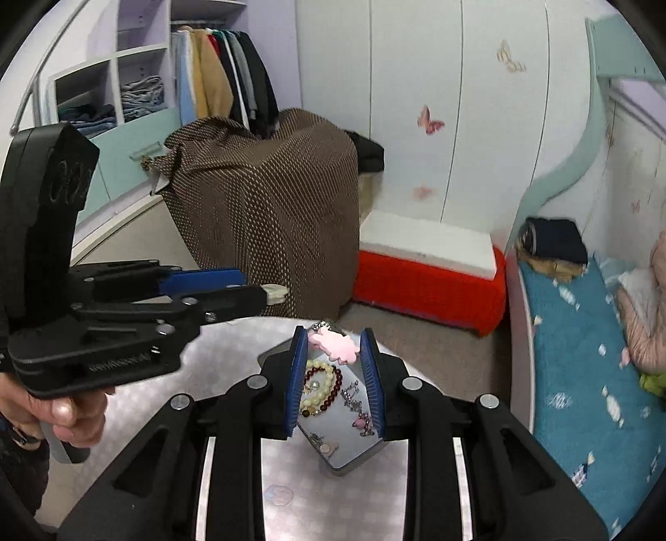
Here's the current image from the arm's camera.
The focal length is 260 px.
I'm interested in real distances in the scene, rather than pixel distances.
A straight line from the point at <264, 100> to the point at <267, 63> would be 9 inches long.
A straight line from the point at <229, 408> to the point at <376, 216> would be 49 inches long.
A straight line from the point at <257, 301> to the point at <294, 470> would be 8 inches long.
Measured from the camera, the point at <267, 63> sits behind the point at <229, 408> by 33 inches.
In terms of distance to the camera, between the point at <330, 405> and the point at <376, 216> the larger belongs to the point at <376, 216>.
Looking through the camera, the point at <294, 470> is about 8 inches away.
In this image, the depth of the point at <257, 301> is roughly 6 inches.
